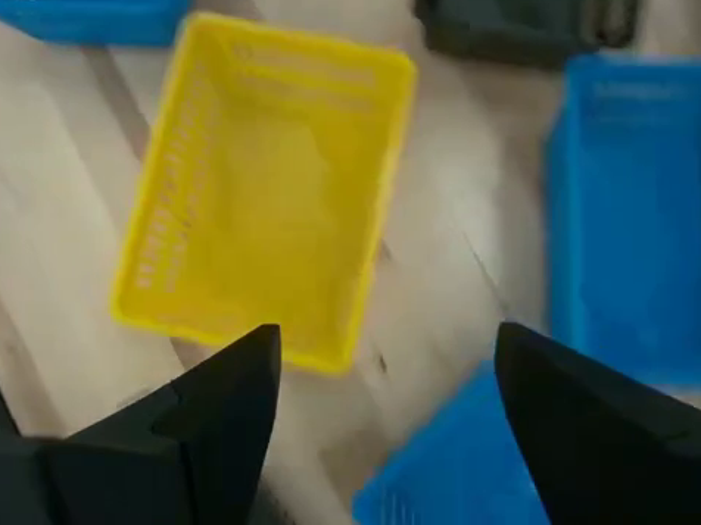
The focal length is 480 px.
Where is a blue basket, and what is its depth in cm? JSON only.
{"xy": [678, 216], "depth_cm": 27.3}
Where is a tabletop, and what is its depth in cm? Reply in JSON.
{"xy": [33, 188], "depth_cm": 28.2}
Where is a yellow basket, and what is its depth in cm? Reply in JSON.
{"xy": [264, 209], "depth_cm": 27.7}
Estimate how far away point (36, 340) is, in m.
0.270
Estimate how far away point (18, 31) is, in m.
0.298
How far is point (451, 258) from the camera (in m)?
0.274
